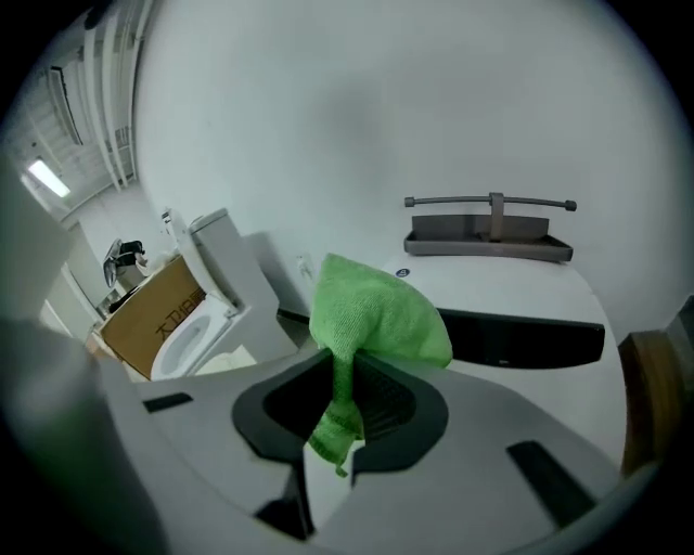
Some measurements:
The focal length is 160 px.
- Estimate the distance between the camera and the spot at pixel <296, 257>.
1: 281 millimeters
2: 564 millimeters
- 2
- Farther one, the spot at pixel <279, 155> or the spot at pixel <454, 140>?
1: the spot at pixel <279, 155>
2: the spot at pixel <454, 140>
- 1
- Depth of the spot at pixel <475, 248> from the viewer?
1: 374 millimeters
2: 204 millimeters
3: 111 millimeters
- 2
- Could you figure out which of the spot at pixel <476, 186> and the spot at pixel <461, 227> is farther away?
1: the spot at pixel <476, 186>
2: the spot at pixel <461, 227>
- 2
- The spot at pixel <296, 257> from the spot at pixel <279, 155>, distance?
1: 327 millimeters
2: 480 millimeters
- 1
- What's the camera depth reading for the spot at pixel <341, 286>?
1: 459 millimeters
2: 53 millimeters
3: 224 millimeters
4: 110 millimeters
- 4
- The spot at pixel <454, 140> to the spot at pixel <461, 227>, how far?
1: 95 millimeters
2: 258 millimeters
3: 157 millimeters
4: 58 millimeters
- 3
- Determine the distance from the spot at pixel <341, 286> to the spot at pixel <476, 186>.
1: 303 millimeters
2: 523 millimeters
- 1
